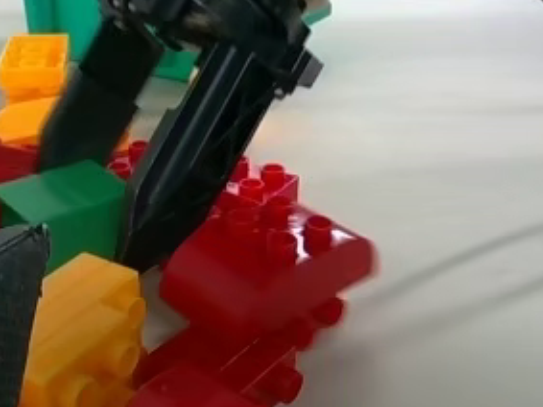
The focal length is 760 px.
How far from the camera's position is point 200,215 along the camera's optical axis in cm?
24.2

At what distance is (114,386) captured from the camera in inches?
7.46

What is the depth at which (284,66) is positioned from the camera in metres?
0.237

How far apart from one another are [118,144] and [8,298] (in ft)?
0.652

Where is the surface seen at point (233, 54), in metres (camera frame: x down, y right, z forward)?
(-0.044, -0.012, 0.226)

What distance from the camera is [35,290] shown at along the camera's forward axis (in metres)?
0.097

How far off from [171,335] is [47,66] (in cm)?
19.8

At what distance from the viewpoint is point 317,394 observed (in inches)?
9.04

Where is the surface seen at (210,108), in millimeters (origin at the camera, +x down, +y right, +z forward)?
(-28, -18, 226)

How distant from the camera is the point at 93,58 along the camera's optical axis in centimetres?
26.7

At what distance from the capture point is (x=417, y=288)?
276mm

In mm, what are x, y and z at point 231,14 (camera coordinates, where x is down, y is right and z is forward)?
(-56, -12, 223)

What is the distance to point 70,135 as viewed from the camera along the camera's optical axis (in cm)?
26.9

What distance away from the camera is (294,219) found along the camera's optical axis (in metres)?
0.238
